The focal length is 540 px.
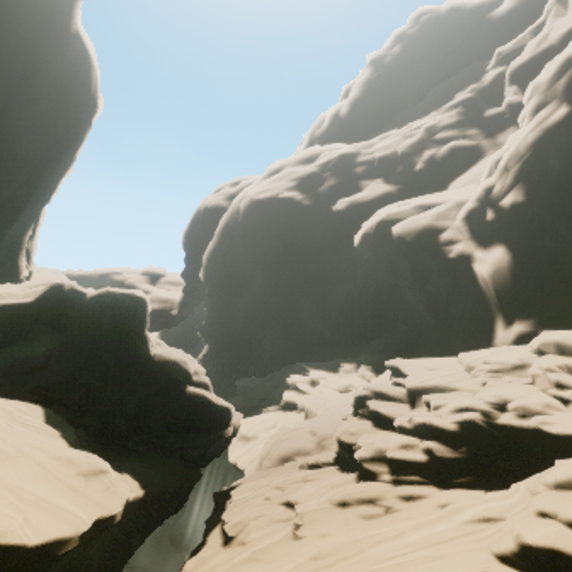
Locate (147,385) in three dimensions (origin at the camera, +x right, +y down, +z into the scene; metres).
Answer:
(-5.03, 3.57, 18.99)

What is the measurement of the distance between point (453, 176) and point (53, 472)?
48474mm

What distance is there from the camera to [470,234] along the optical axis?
3736 centimetres

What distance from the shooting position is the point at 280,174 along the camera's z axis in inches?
2719

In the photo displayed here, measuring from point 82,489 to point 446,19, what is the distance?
87.4 meters

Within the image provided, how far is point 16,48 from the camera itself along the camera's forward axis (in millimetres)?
28365

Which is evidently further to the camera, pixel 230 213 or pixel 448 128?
pixel 230 213

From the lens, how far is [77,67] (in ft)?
104

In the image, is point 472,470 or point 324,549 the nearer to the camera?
point 324,549

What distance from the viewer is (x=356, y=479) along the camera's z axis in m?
13.9

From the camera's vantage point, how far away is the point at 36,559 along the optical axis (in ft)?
27.4

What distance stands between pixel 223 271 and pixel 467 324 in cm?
4481

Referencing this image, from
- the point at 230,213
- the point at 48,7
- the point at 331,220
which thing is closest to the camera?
the point at 48,7

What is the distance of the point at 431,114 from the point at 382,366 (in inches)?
1439

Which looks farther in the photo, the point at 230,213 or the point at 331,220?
the point at 230,213

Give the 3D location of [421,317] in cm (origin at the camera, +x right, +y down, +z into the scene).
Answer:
(942, 227, 4072)

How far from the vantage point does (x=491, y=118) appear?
55.9m

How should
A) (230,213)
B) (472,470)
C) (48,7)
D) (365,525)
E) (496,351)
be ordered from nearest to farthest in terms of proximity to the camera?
(365,525) → (472,470) → (496,351) → (48,7) → (230,213)

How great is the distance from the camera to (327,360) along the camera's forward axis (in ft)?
152

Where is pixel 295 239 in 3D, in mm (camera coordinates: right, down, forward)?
(679, -5012, 59064)

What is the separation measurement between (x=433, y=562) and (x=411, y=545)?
1190mm

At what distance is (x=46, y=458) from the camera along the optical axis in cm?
1131

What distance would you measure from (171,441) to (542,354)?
490 inches
